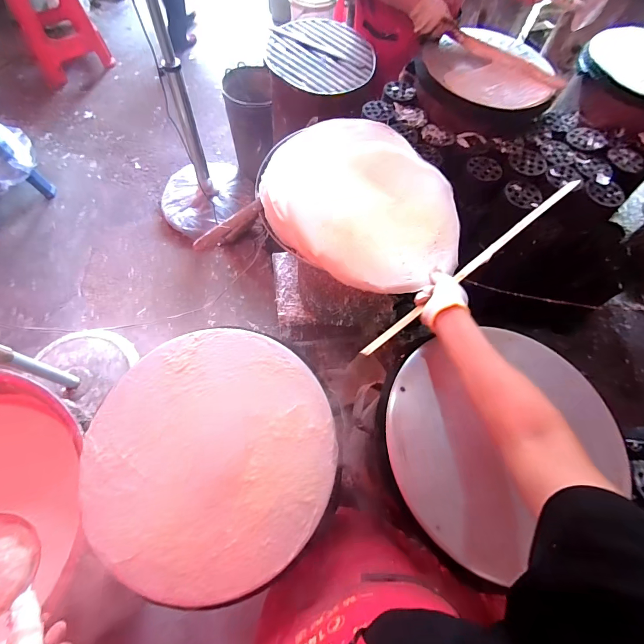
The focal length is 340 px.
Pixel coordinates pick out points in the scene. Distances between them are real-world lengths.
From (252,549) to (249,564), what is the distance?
0.018m

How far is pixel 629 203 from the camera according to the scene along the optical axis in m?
1.904

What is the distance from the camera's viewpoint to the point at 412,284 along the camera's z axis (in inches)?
23.47

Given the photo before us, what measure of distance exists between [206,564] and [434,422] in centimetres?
38.3

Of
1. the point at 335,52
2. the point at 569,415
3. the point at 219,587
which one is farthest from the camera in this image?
the point at 335,52

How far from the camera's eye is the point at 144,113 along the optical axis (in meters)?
1.906

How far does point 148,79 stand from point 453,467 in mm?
2617

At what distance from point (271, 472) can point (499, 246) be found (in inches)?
21.56

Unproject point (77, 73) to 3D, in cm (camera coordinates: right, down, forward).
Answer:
(-153.9, -156.9, 201.6)

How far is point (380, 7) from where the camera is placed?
1.156 m

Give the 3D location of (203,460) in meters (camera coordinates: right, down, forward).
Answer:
(-0.176, 0.205, 0.501)

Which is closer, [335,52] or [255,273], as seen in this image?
[335,52]

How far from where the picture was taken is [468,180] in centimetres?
93.0

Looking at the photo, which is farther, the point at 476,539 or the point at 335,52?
the point at 335,52

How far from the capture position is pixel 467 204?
0.970 metres

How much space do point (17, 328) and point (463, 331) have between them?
1659 mm

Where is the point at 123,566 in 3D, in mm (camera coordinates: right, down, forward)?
(-266, 325, 453)

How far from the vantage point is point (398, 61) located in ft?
3.903

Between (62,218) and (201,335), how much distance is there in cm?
150.4

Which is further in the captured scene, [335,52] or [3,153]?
[3,153]

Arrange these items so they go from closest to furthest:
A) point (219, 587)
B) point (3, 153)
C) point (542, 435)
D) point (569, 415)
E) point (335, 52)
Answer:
point (542, 435) → point (219, 587) → point (569, 415) → point (335, 52) → point (3, 153)

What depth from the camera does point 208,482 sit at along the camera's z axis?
0.489 m

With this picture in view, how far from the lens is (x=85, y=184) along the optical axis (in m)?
1.666
